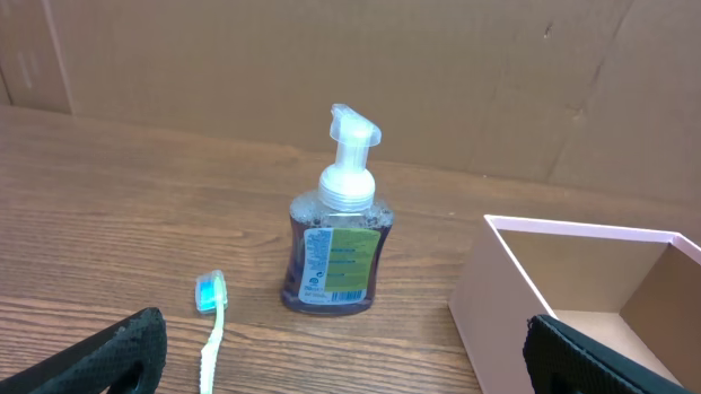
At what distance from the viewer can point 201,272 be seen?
0.34m

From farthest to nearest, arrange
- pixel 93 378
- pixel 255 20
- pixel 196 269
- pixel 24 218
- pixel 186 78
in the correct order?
pixel 186 78
pixel 255 20
pixel 24 218
pixel 196 269
pixel 93 378

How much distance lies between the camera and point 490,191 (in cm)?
58.3

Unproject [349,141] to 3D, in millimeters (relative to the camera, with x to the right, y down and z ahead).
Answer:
(-1, -37, 246)

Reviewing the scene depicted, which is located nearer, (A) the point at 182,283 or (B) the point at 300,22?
(A) the point at 182,283

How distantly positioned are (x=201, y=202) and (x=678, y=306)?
483 millimetres

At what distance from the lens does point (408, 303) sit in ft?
1.13

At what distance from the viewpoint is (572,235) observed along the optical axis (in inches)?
12.28

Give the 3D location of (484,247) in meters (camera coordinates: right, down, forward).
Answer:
(0.107, 0.040, 0.292)

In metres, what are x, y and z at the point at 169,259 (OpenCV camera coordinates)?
(-0.171, 0.059, 0.345)

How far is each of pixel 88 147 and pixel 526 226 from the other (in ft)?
1.84

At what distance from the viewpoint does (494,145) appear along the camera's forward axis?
60.7 centimetres

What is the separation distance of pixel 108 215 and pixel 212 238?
118mm

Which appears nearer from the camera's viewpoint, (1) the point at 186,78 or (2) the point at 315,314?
(2) the point at 315,314

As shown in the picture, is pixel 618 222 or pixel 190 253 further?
pixel 618 222

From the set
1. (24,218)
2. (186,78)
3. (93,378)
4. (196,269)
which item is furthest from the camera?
(186,78)

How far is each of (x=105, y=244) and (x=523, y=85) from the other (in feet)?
1.91

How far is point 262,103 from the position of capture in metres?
0.57

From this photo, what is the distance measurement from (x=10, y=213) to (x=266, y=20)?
378 mm

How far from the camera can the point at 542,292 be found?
13.65 inches

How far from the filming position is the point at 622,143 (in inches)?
23.90

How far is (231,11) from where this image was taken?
0.51 metres

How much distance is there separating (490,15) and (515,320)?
0.44 m
